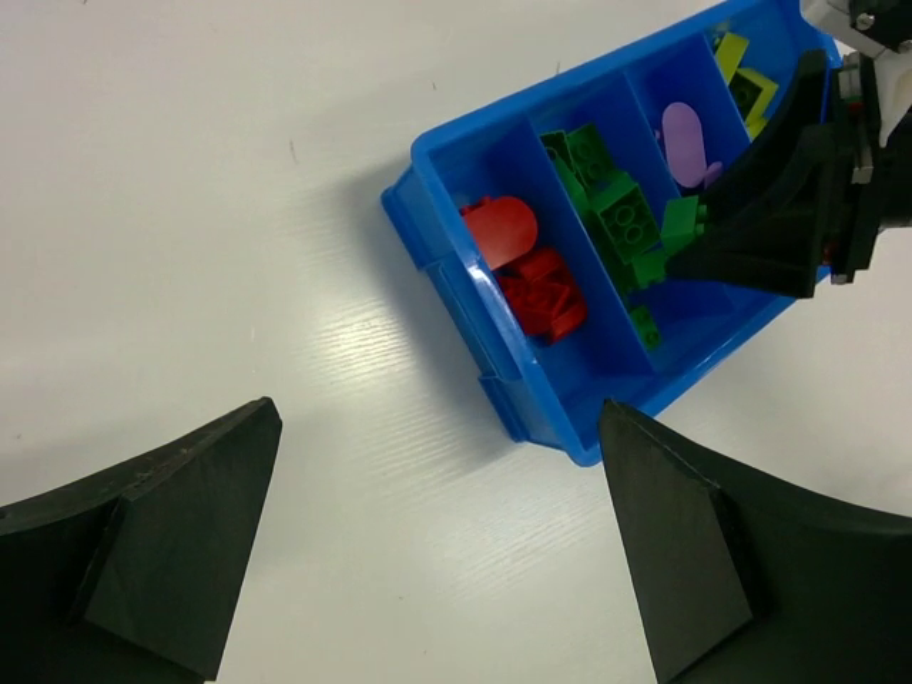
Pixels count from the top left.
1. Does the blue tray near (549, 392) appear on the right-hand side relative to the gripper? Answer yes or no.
yes
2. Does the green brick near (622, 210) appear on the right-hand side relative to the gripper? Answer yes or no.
yes
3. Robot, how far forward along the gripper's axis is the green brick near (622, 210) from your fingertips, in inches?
8.7 in
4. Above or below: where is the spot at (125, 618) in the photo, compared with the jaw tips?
below
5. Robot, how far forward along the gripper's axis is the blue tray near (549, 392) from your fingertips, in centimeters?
9.1 cm
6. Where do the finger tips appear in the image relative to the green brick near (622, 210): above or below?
below
